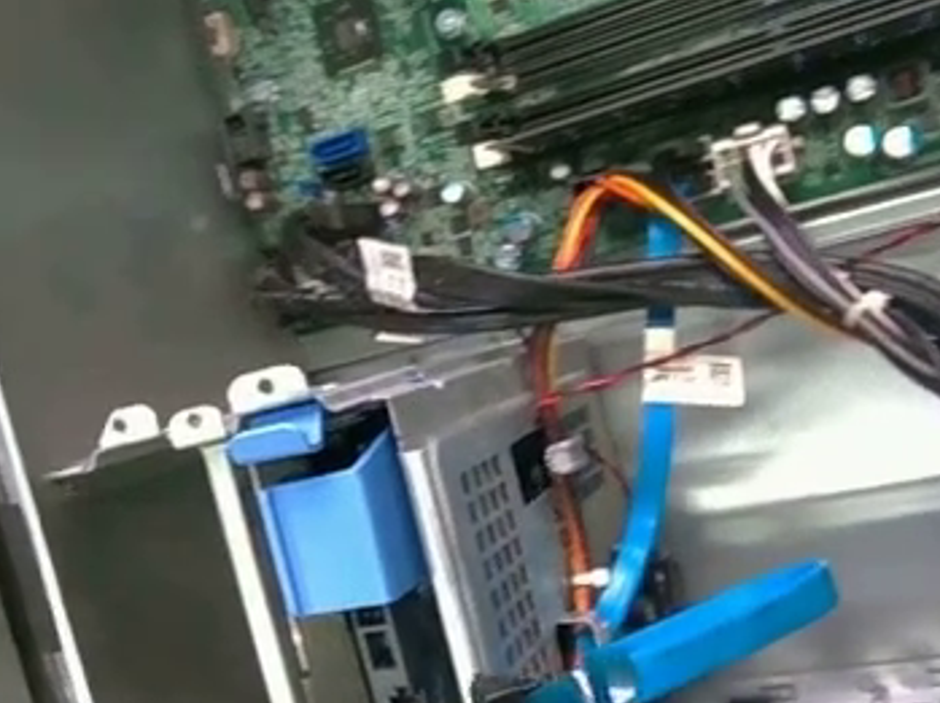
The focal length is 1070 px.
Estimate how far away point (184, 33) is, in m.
0.34
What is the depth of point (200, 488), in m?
0.30
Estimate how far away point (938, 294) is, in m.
0.24
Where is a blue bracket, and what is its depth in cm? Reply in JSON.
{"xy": [661, 658], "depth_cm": 18.3}
